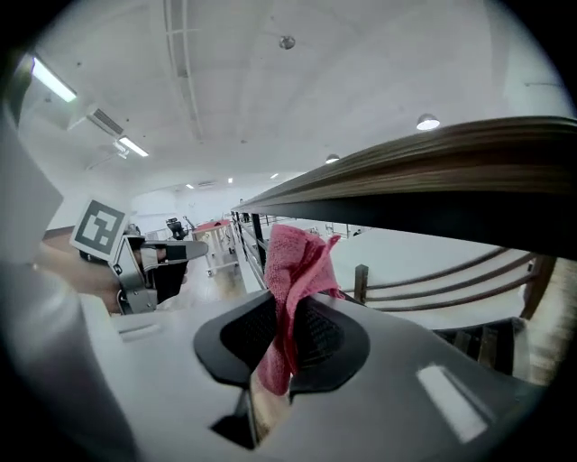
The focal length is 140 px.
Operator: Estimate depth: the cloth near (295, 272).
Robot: 102 millimetres, roughly.
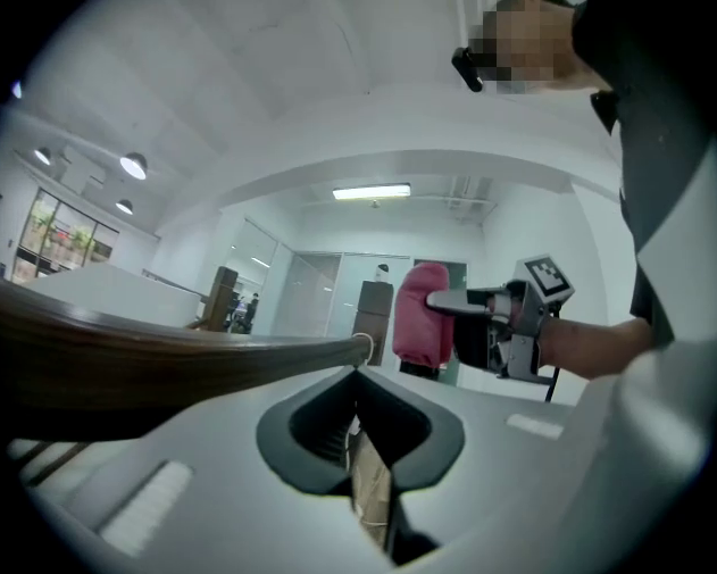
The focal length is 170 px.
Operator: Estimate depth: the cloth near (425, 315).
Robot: 230 millimetres, roughly.
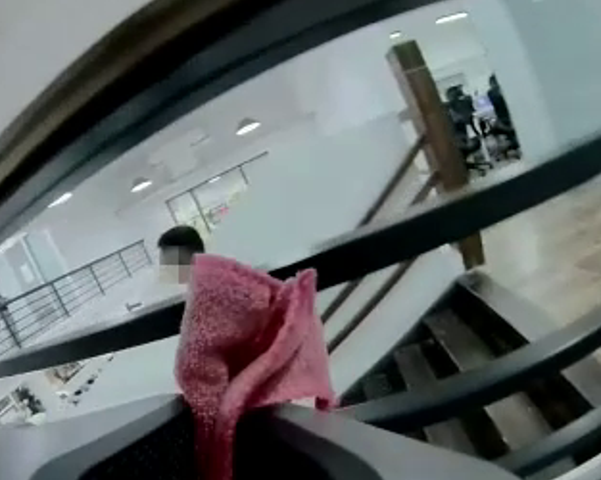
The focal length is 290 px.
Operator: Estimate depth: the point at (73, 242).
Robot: 4931 millimetres, roughly.
